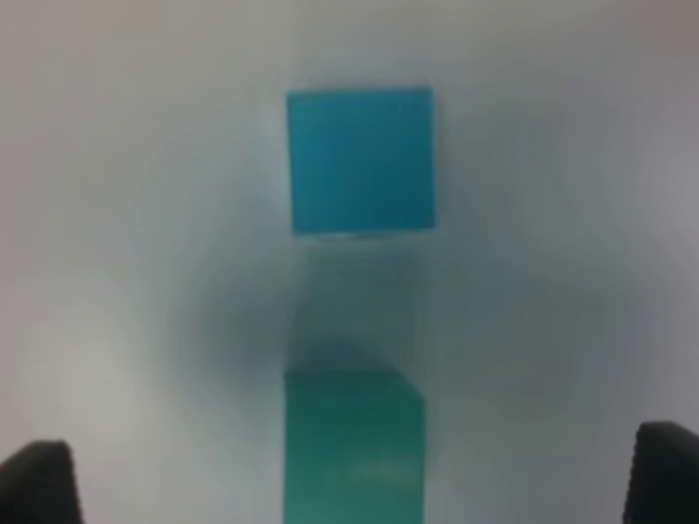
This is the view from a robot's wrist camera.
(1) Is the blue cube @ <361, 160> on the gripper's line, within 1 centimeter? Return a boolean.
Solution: false
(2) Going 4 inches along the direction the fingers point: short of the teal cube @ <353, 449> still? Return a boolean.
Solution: false
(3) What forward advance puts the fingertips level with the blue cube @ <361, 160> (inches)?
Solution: 3.3 inches
